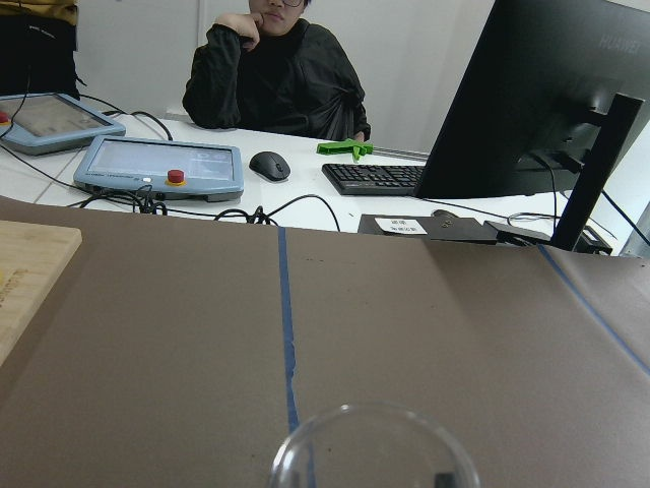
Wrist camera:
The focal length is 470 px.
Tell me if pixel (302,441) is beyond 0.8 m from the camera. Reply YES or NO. NO
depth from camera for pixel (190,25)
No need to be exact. Pixel (190,25) has a depth from the camera of 2.21 m.
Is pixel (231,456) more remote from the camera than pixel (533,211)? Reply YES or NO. NO
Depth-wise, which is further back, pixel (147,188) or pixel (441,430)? Of pixel (147,188) and pixel (441,430), the more remote from the camera is pixel (147,188).
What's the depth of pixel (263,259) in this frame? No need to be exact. Relative to the camera, pixel (263,259) sits at a depth of 0.57 m.
